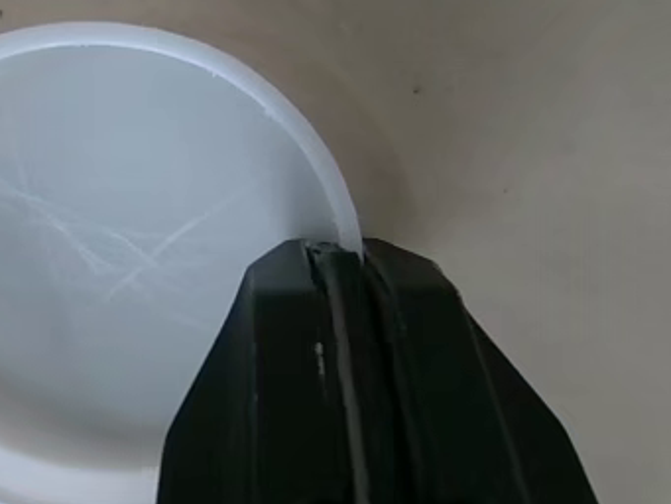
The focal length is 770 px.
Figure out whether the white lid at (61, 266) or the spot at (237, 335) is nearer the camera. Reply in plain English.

Between the spot at (237, 335) and the white lid at (61, 266), the one more in the foreground is the spot at (237, 335).

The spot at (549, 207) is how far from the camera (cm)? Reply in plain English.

From the lens, the spot at (549, 207) is about 10.7cm away.

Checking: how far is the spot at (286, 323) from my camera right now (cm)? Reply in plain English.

Along the camera's viewing axis, the spot at (286, 323) is 7.5cm out.

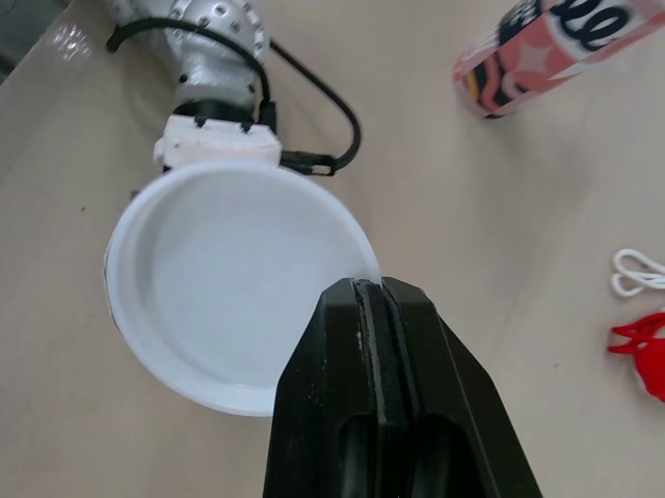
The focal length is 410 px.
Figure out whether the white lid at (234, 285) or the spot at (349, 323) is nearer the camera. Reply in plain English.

Between the spot at (349, 323) and the white lid at (234, 285), the one more in the foreground is the spot at (349, 323).

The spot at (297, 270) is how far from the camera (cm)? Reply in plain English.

From the lens, the spot at (297, 270) is about 11.0cm away.

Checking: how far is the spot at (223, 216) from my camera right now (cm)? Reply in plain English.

Along the camera's viewing axis, the spot at (223, 216) is 10.5cm out.

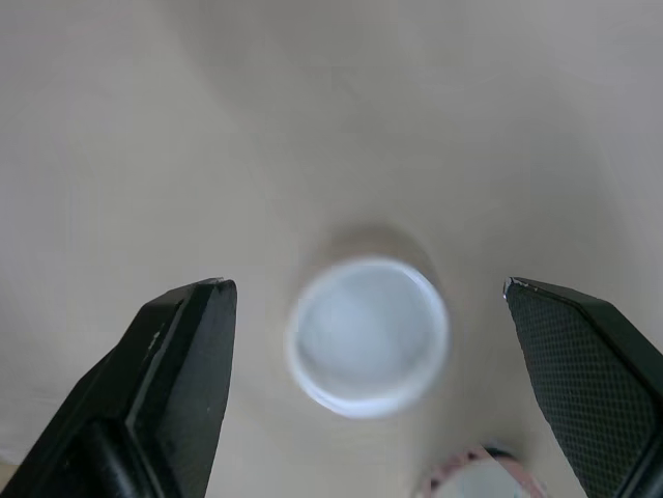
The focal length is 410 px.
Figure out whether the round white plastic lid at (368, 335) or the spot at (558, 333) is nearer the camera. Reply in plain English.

Between the spot at (558, 333) and the round white plastic lid at (368, 335), the one more in the foreground is the spot at (558, 333).

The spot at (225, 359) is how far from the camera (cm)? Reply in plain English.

From the lens, the spot at (225, 359) is about 8.9cm away.

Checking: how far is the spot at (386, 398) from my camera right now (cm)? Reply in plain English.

Along the camera's viewing axis, the spot at (386, 398) is 15.9cm out.

